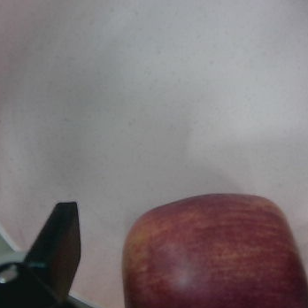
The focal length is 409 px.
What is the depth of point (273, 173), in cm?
18.3
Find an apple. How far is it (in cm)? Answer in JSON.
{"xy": [214, 269], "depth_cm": 11.5}
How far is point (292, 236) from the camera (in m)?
0.13
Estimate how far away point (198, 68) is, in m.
0.16
